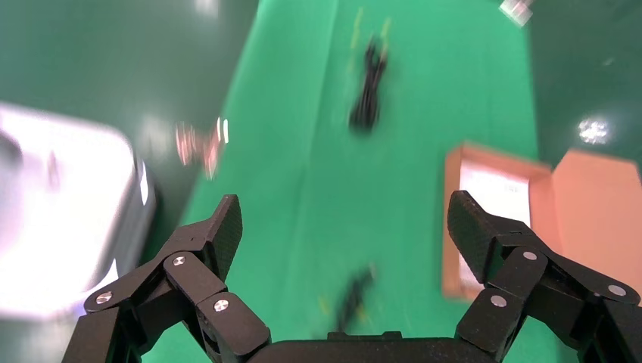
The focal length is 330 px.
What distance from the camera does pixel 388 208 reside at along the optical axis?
50.9cm

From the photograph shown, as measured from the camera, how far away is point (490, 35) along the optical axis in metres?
0.702

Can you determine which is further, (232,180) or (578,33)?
(578,33)

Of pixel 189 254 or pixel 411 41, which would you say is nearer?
pixel 189 254

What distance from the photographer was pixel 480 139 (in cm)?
60.1

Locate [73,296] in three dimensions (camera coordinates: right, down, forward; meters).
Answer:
(-0.262, 0.117, 0.343)

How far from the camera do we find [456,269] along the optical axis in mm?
489

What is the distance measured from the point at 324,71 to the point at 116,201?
366mm

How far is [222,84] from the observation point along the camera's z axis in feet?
1.645

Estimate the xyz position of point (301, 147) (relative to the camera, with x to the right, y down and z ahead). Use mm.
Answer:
(-33, -58, 502)

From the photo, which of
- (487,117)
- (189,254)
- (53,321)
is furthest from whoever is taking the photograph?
(487,117)

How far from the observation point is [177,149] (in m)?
0.454

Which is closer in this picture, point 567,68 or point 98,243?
point 98,243

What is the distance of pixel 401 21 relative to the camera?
64.1 centimetres

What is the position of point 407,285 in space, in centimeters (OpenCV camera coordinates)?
(12.3, 14.6, 47.8)

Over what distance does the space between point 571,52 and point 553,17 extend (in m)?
0.099

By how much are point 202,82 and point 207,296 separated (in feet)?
1.554

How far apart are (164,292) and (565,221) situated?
598mm

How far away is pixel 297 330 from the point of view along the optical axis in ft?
1.390

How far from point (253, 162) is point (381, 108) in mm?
240

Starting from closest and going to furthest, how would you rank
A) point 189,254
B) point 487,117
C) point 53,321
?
1. point 189,254
2. point 53,321
3. point 487,117

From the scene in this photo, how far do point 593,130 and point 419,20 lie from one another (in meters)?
0.442

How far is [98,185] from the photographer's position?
37.6cm
